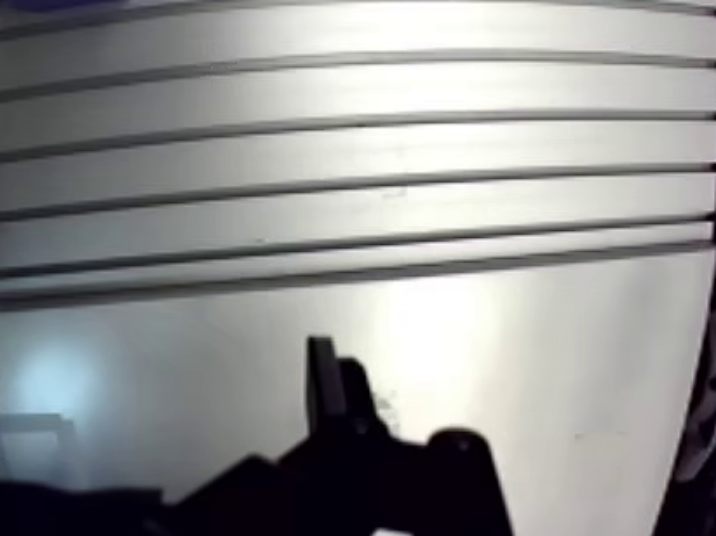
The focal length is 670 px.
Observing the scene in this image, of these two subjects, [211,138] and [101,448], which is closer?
[211,138]

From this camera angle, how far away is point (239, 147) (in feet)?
1.676

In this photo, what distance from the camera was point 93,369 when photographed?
54.0cm

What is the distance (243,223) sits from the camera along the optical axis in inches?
20.90

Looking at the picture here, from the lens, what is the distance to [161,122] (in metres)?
0.493

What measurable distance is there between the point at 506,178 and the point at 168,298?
0.301 metres

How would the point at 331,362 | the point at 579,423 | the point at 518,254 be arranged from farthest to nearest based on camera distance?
the point at 579,423 > the point at 518,254 > the point at 331,362

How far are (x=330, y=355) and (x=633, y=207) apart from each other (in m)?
0.514

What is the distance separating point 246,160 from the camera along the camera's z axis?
0.515 metres

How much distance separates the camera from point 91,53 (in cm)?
46.5

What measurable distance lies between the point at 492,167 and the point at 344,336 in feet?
0.624

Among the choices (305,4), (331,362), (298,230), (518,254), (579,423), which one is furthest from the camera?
(579,423)

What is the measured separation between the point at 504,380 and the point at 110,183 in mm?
389

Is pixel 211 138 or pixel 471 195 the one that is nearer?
pixel 211 138

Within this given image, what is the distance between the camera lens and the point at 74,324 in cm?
52.3

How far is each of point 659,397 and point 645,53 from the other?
347 millimetres

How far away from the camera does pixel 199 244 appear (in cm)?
53.1

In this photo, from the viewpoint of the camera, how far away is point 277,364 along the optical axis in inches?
22.33

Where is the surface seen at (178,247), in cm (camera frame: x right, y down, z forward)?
(-14.5, -1.6, 52.8)

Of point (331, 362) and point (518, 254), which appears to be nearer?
point (331, 362)

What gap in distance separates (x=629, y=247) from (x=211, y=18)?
423mm

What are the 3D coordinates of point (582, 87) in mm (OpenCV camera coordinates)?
(197, -154, 540)

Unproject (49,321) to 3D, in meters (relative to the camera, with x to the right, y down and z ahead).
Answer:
(-0.257, 0.045, 0.518)
